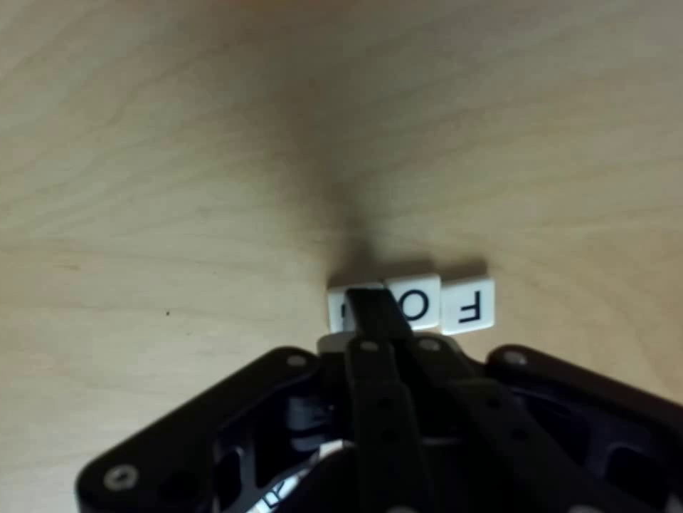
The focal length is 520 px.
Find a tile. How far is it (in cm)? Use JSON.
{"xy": [469, 294], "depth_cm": 17.3}
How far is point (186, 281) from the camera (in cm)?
16.5
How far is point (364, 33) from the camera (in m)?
0.145
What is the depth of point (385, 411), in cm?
9.6
